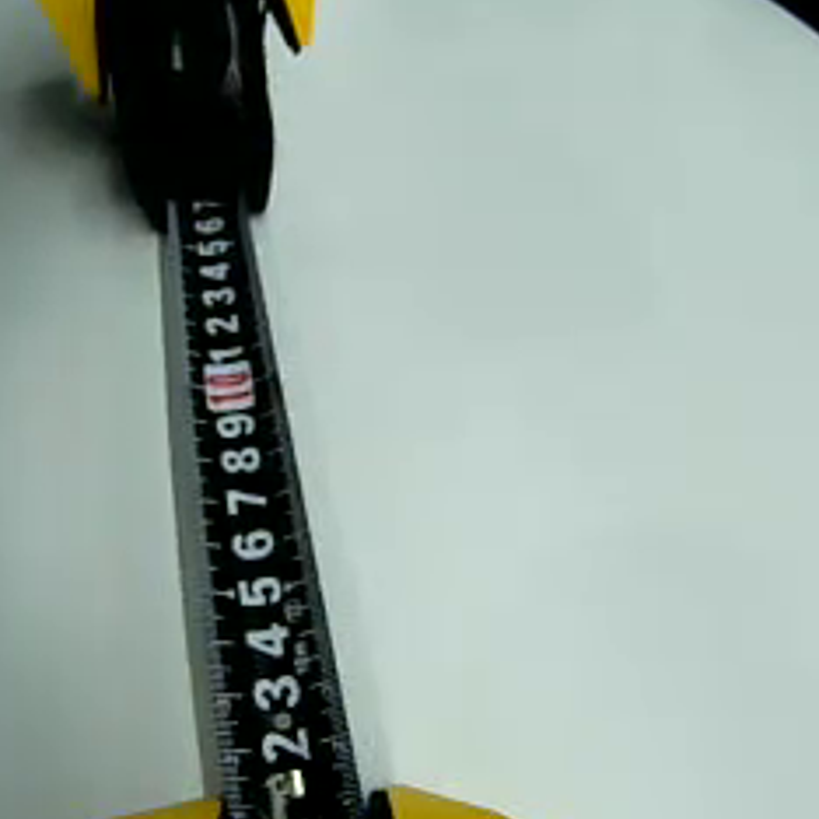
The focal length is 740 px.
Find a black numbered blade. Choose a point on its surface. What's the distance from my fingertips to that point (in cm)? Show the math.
Where the fingertips would meet: at (324, 769), depth ≈ 12.5 cm
Black numbered blade: at (288, 785), depth ≈ 11.6 cm
Forward = object depth - fingertip depth = 11.6 - 12.5 = -0.9 cm
Right of the fingertips ≈ -0.6 cm
Down from the fingertips ≈ -0.2 cm
Distance = √(forward² + right² + down²) = √((-0.9)² + (-0.6)² + (-0.2)²) = 1.1 cm
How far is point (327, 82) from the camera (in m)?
0.25
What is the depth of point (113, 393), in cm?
17.6
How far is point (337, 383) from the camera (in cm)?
17.5
